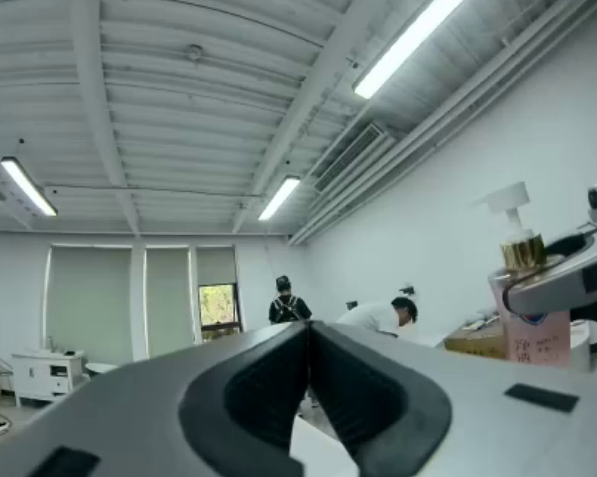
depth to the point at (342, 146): 2.5 m
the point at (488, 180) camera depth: 1.7 m
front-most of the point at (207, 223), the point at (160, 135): The point at (160, 135)
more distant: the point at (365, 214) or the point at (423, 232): The point at (365, 214)
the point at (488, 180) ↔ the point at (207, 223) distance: 4.0 m
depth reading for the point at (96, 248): 3.0 m
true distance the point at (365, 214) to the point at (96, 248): 4.4 m
